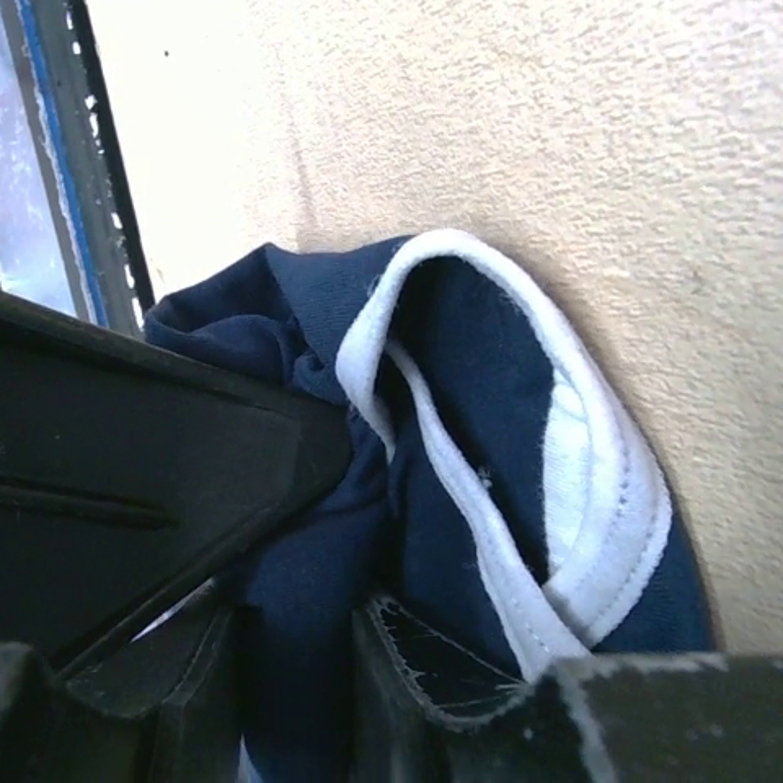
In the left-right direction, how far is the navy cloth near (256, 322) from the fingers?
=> left: 0.006m
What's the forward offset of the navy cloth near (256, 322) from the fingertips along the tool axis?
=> roughly 0.018m
